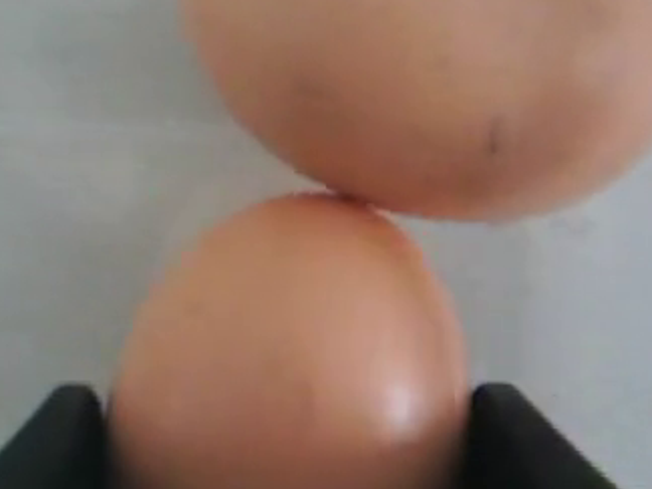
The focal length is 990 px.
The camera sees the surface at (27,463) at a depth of 10 centimeters.
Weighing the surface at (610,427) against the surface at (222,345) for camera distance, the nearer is the surface at (222,345).
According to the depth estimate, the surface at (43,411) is 11 centimeters from the camera.
